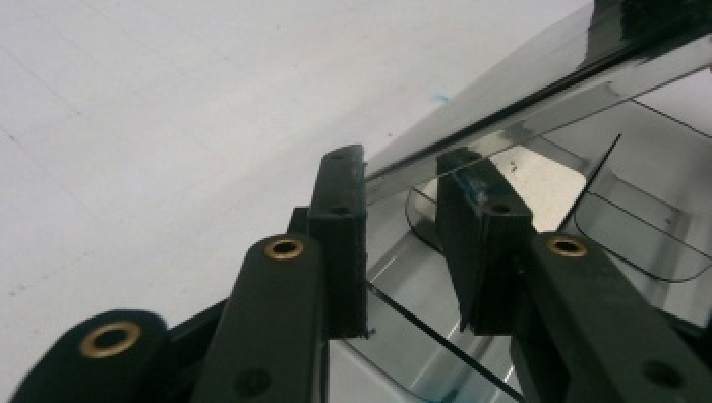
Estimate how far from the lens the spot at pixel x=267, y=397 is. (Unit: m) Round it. Estimated at 0.05 m.
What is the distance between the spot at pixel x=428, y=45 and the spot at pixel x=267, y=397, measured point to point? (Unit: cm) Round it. Approximately 31 cm.
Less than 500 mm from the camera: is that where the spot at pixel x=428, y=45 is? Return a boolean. true
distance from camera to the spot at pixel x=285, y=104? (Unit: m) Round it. 0.26 m or so.
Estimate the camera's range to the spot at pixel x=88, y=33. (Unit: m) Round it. The depth is 0.28 m.
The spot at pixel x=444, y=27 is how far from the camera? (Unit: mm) Around 348 mm.
